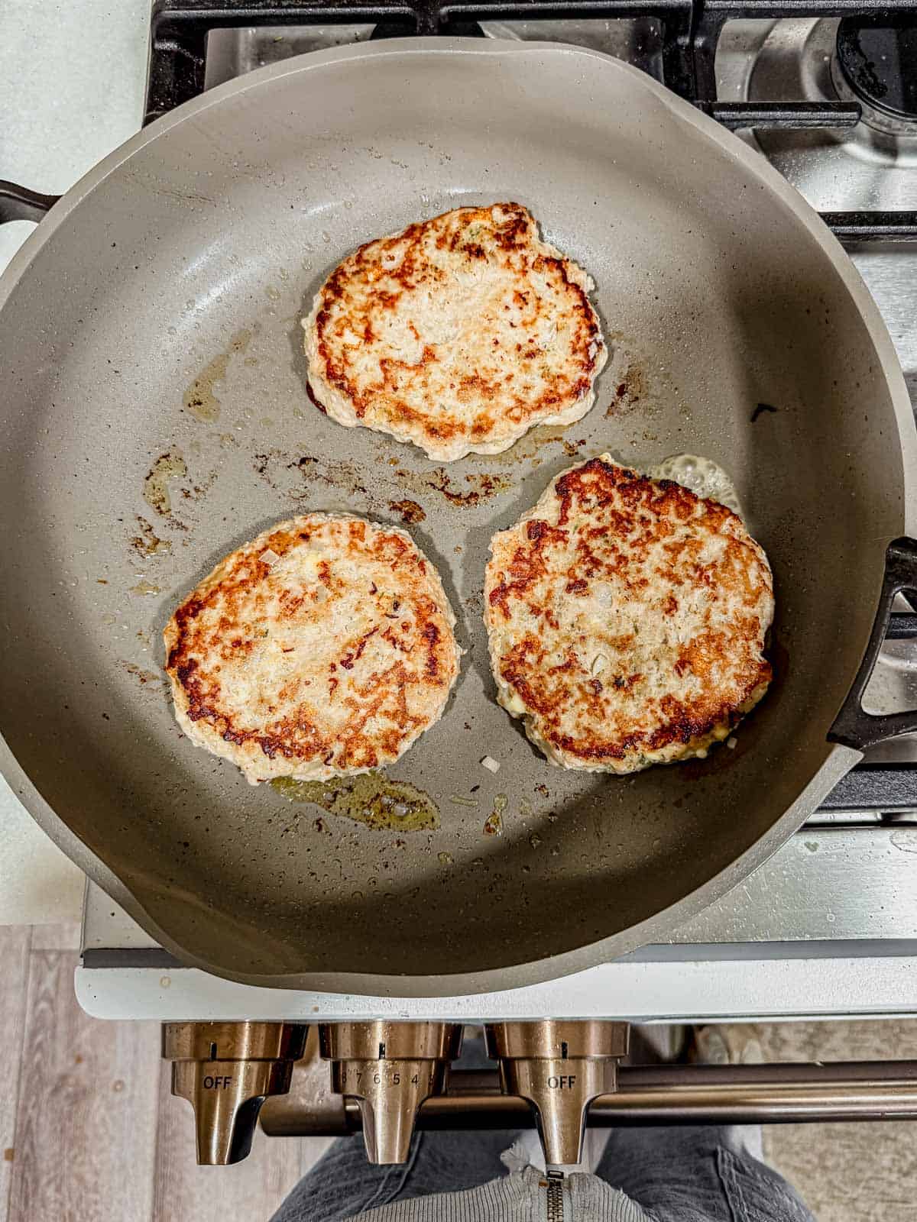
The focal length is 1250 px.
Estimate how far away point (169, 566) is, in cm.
47.4
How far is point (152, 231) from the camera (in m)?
0.471
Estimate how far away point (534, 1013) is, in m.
0.422
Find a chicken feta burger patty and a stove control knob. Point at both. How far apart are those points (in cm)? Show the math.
Chicken feta burger patty: pixel (626, 619), depth ≈ 45.2 cm
Stove control knob: pixel (230, 1078), depth ≈ 42.6 cm
Gap across the image ≈ 21.0 cm
Depth gap = 45.2 - 42.6 = 2.6 cm
Total distance = sqrt(gap across the image^2 + depth gap^2) = sqrt(21.0^2 + 2.6^2) = 21.2 cm
